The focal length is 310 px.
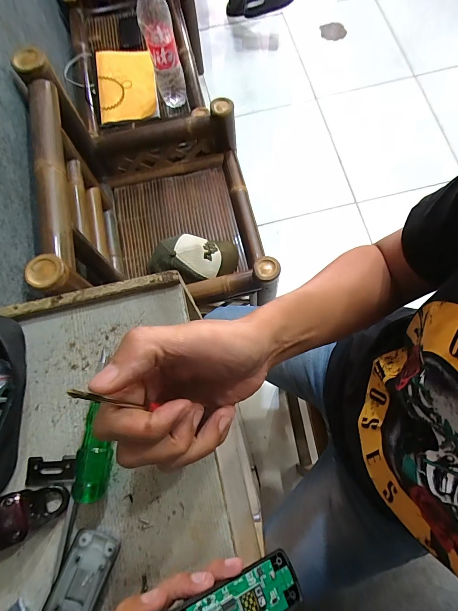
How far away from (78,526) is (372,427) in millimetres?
315

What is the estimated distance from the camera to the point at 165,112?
1.04m

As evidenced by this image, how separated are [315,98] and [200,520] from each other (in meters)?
1.64

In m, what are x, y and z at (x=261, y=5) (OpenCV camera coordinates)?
(0.127, -1.119, 1.261)

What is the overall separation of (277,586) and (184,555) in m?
0.07

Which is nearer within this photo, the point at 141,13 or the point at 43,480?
the point at 43,480

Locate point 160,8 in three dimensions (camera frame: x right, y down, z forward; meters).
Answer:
(-0.153, -0.671, 0.776)

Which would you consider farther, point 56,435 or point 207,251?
point 207,251

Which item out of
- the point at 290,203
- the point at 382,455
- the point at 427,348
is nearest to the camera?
the point at 427,348

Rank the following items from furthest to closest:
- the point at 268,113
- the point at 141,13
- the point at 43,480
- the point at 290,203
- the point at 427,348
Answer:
the point at 290,203 > the point at 268,113 > the point at 141,13 > the point at 427,348 > the point at 43,480

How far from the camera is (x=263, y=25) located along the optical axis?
1373 mm

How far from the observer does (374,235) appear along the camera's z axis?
1.33 m

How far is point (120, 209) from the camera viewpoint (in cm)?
98.6

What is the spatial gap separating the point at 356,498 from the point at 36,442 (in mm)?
479

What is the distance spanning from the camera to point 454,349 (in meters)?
0.24

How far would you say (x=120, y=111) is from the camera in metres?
1.00

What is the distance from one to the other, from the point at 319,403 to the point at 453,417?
341 mm

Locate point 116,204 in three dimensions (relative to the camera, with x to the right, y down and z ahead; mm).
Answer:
(-335, -299, 984)

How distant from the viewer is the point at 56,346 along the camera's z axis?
0.29 meters

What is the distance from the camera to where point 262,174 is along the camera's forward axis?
190.9 centimetres

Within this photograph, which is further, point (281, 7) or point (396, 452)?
point (281, 7)

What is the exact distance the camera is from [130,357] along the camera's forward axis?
0.15 m

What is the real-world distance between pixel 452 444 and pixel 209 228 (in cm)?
83.6
